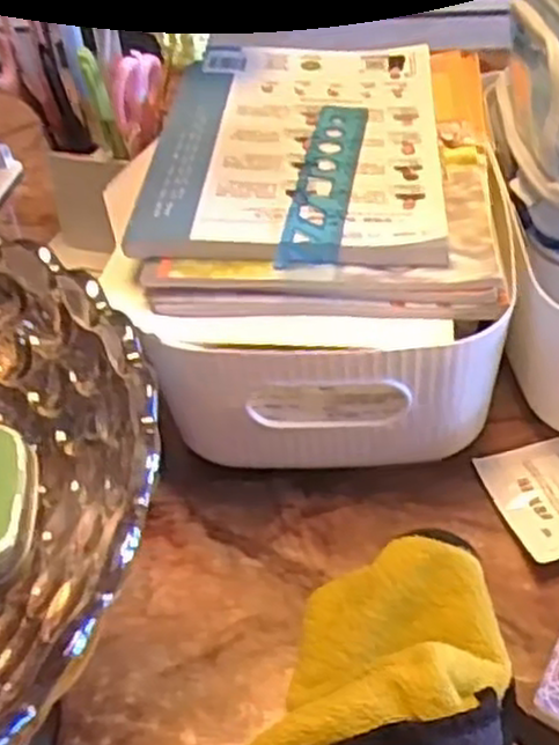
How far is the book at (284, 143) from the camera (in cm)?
53.0
